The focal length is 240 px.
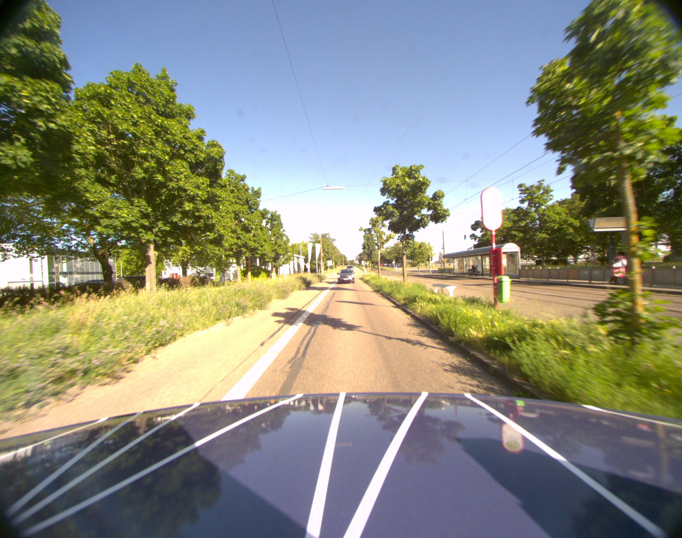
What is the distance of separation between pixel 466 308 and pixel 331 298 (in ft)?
25.2

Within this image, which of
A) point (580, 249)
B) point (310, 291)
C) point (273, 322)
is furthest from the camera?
point (580, 249)

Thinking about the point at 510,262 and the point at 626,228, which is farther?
the point at 510,262

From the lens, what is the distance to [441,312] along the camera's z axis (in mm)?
6536

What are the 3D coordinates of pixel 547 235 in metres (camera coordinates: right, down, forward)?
(28.23, -4.61, 32.92)

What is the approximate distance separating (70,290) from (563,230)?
166 feet

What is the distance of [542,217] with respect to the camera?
33.3 m

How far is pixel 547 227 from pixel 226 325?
42512mm

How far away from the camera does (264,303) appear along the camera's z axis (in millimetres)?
9653

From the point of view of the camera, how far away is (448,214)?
1252 centimetres

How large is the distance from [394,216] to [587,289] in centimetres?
1050

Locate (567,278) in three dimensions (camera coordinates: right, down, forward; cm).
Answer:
(1455, 61, 1544)

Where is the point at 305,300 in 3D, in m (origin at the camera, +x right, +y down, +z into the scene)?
(-1.88, 1.71, 13.06)

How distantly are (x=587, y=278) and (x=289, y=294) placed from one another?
689 inches

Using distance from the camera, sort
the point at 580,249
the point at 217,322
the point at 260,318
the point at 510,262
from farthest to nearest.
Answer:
the point at 580,249 > the point at 510,262 > the point at 260,318 > the point at 217,322

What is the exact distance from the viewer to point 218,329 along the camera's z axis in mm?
6768

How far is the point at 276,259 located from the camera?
39.0 m

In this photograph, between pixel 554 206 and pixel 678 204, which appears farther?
pixel 554 206

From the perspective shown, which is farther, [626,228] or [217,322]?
[217,322]

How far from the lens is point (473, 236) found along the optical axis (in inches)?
1977

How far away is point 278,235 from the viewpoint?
36.3 m

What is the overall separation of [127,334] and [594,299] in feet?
48.4

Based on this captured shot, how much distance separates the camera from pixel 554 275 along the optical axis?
16.5m
